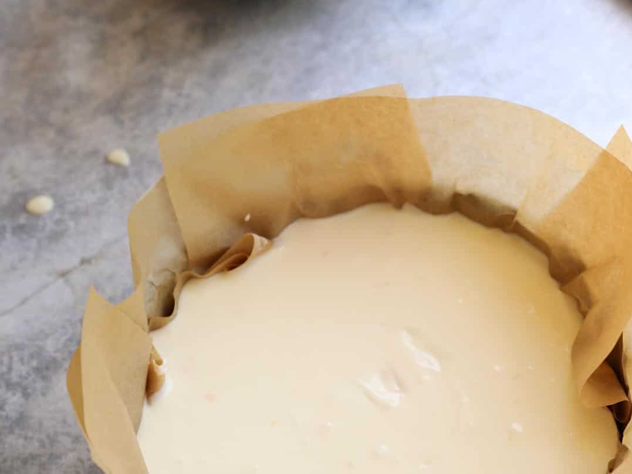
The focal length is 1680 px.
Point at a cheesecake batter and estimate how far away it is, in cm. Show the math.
Location: (371, 398)
Endpoints: (142, 444), (569, 360)
Size in pixels = sqrt((569 - 142)^2 + (444 - 360)^2) = 435 px
Physical size ≈ 17.8 cm
Distance from the camera = focal length * physical size / size in pixels = 1680 * 17.8 / 435 = 68.7 cm
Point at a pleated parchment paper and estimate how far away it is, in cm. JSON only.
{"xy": [426, 176], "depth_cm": 74.9}
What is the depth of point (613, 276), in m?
0.690
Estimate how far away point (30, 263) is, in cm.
80.9
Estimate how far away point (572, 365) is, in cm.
69.6
